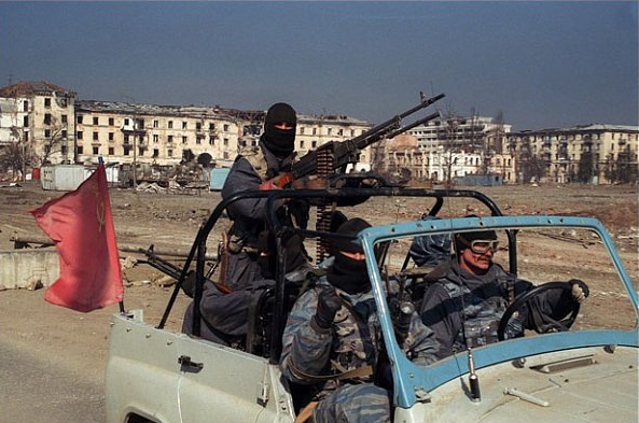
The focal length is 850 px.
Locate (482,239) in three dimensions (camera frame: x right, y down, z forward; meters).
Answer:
(0.80, 0.14, 4.15)

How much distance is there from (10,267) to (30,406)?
20.6 feet

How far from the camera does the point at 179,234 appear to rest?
81.5 ft

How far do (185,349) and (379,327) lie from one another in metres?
1.14

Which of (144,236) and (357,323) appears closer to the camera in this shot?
(357,323)

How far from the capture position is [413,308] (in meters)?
3.50

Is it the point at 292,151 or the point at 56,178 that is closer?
the point at 292,151

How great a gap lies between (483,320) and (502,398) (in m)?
0.94

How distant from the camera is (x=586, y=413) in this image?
317cm

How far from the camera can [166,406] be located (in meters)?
4.22

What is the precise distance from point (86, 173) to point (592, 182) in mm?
44871

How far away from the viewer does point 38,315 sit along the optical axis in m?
11.0

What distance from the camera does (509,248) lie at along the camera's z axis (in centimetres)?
495

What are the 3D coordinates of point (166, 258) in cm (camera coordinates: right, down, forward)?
(-272, 84, 1508)

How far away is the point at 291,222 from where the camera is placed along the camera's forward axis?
4980 millimetres

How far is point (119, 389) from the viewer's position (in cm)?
463

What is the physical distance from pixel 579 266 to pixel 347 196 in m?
11.5

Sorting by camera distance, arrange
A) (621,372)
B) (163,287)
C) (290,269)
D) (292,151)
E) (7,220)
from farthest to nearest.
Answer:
(7,220)
(163,287)
(292,151)
(290,269)
(621,372)

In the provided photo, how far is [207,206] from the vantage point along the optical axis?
37.9 meters

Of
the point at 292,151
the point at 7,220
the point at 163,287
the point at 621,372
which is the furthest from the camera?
the point at 7,220

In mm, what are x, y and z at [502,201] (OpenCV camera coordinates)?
(8182, -433, 37892)

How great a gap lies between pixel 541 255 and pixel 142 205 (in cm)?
2675

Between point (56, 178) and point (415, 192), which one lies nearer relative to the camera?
point (415, 192)
